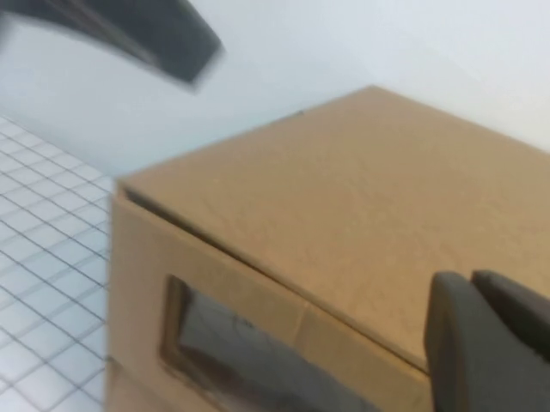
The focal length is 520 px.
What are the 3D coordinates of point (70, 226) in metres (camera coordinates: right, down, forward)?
(-0.283, 0.021, 0.750)

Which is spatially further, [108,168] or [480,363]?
[108,168]

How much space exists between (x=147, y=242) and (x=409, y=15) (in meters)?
0.368

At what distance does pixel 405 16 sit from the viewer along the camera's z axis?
0.514 metres

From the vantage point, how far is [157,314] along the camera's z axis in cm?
31.0

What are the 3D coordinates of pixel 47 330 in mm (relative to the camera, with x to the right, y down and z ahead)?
(-243, 131, 578)

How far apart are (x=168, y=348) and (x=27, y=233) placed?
478mm

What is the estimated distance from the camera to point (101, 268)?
2.248ft

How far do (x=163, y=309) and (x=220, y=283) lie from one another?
5.0 cm

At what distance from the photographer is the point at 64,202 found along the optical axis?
797 mm

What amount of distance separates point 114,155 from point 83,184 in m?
0.077

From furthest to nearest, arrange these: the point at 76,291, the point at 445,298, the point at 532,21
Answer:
the point at 76,291 → the point at 532,21 → the point at 445,298

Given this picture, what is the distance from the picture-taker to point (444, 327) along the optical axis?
93mm

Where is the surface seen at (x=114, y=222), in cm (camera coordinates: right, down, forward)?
(-8.8, 0.6, 29.9)

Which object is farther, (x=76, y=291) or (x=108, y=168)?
(x=108, y=168)

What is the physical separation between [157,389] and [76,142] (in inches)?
24.80

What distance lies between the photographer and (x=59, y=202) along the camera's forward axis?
79.6 cm

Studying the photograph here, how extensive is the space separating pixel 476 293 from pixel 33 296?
61.1 centimetres

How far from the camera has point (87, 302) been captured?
2.057ft

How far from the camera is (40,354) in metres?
0.549

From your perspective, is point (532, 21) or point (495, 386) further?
point (532, 21)

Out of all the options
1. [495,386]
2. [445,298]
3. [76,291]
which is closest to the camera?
[495,386]

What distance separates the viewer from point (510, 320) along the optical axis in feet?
0.302
